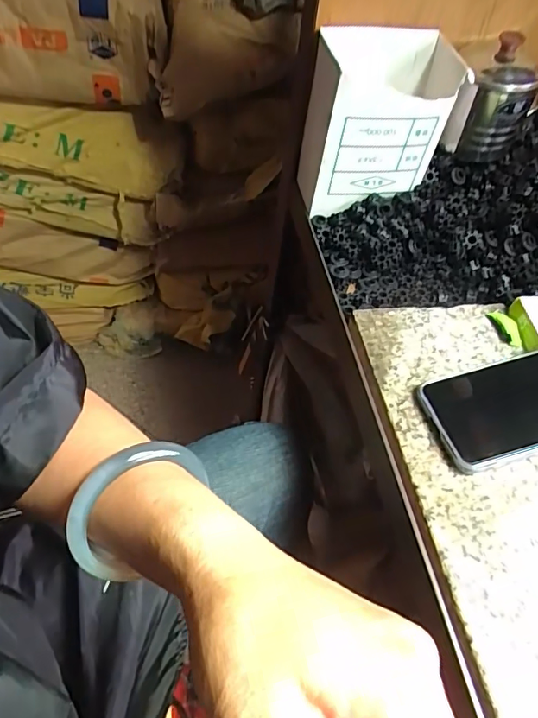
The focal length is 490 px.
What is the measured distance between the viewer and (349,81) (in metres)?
0.411

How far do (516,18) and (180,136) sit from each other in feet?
2.134

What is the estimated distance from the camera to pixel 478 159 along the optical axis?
511 mm

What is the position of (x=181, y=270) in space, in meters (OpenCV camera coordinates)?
(-0.224, -0.226, 1.258)

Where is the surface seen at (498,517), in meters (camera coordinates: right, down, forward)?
(0.148, 0.102, 0.321)

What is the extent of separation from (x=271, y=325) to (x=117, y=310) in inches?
28.65

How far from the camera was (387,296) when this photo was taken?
467mm

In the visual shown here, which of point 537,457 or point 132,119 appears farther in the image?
point 132,119

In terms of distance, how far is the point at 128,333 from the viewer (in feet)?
4.407

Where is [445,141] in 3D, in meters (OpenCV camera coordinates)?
(0.180, -0.222, 0.510)

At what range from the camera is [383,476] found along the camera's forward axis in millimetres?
883

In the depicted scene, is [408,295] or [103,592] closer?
[103,592]

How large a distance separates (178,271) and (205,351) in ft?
0.732

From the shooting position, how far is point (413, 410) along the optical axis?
367 millimetres

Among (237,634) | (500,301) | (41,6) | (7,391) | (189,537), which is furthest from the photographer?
(41,6)

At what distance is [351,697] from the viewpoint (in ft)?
0.465

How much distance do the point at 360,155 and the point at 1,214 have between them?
2.964 feet

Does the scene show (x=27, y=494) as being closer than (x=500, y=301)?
Yes

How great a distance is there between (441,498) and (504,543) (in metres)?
0.044

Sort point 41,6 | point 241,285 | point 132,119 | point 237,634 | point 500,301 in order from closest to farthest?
point 237,634 → point 500,301 → point 41,6 → point 132,119 → point 241,285

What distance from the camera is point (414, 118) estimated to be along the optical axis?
17.89 inches

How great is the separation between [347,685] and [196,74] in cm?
92.1

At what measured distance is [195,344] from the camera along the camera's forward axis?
1.320 m
